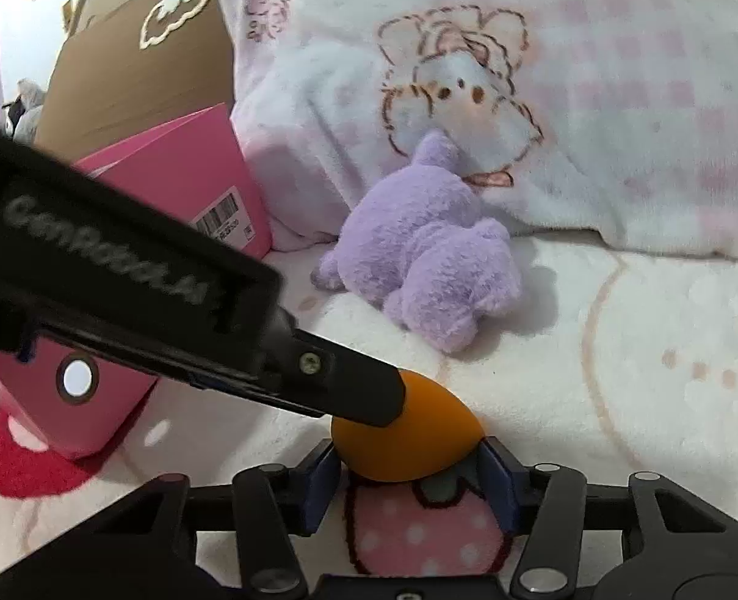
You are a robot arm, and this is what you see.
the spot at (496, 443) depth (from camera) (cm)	13.6
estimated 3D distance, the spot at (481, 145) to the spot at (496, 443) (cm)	16.2
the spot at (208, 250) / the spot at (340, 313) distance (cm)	16.9
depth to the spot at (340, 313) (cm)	23.7
